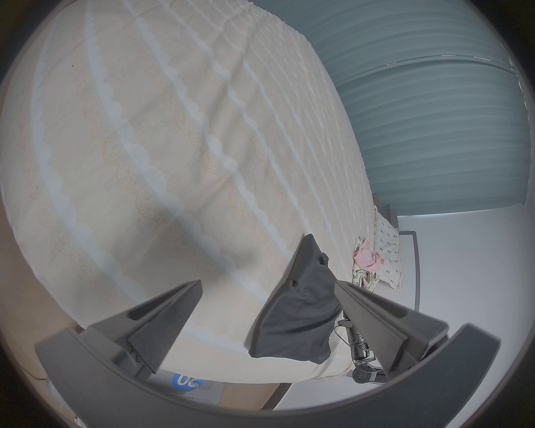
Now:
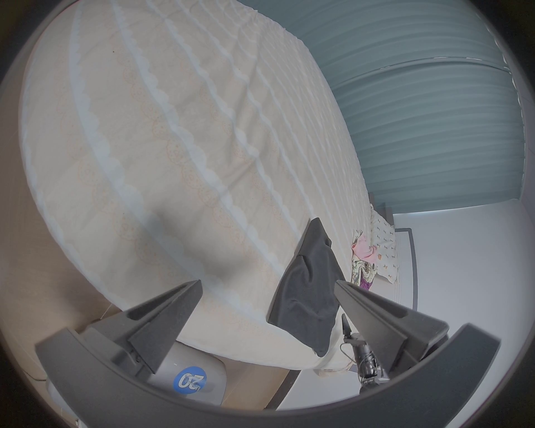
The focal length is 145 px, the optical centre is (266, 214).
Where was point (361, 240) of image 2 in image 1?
[364, 248]
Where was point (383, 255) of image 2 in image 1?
[386, 259]
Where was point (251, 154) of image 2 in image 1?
[228, 167]
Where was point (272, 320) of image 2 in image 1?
[254, 349]
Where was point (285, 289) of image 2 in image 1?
[269, 318]
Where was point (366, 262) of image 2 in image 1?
[367, 272]
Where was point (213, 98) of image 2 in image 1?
[180, 101]
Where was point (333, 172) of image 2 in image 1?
[335, 176]
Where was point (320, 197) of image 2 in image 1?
[318, 207]
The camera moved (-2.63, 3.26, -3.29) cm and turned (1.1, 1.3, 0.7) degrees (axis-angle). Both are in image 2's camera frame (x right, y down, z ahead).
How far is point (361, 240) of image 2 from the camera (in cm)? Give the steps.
Match in image 1: (364, 248)
Lens distortion: too large to triangulate
Depth by eye ≈ 58.8 cm
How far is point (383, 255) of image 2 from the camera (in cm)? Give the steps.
Match in image 1: (386, 259)
Lens distortion: too large to triangulate
Depth by eye ≈ 100.2 cm
